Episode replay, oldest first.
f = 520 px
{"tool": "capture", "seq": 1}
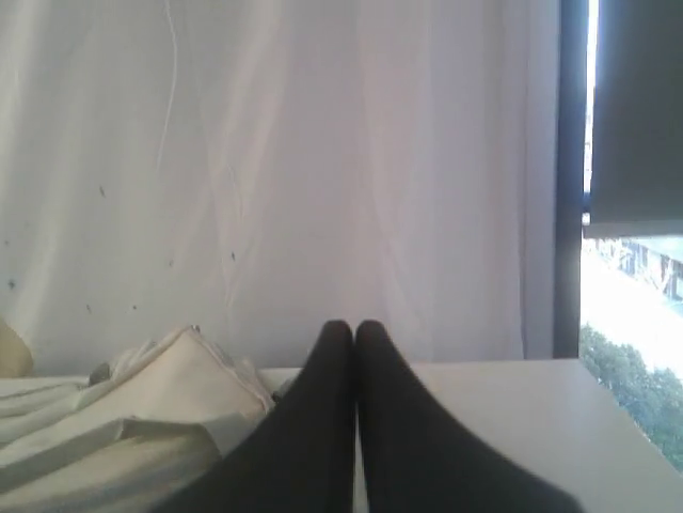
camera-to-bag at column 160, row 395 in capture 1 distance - 50.4 cm
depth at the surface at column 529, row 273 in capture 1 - 79.0 cm
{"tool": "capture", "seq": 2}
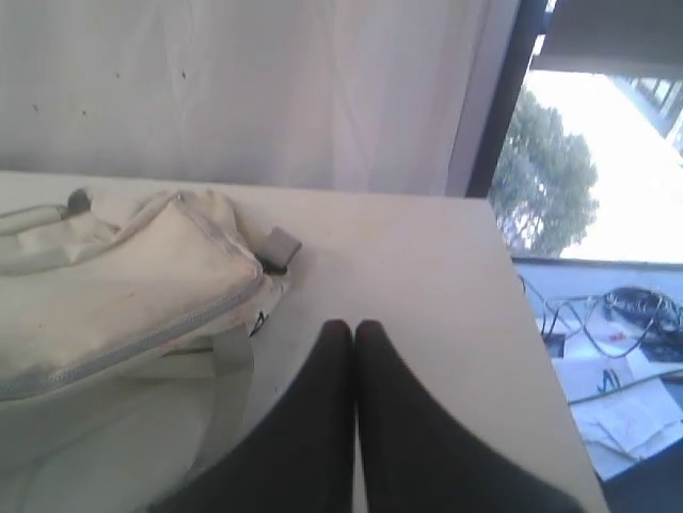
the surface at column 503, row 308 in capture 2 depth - 71.0 cm
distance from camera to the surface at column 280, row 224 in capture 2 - 81.7 cm
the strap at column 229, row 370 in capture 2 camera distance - 58.7 cm
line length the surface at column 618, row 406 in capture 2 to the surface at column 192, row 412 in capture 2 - 135.9 cm
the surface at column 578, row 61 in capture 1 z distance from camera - 71.4 cm
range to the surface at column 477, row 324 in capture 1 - 80.8 cm
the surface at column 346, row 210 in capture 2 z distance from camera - 86.2 cm
